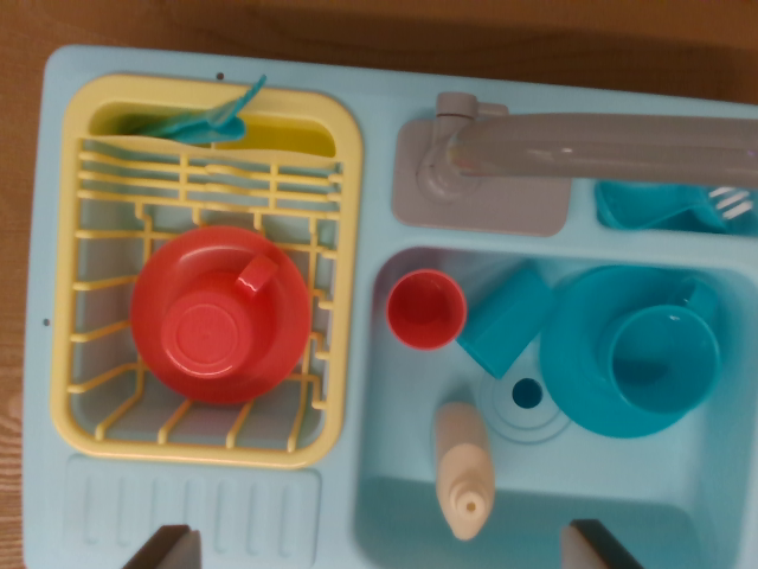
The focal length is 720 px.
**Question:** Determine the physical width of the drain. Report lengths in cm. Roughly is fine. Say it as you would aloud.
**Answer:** Two centimetres.

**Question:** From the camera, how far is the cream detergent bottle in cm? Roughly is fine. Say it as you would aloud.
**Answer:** Thirty-four centimetres.

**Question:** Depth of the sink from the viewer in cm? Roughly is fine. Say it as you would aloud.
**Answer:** Forty-two centimetres.

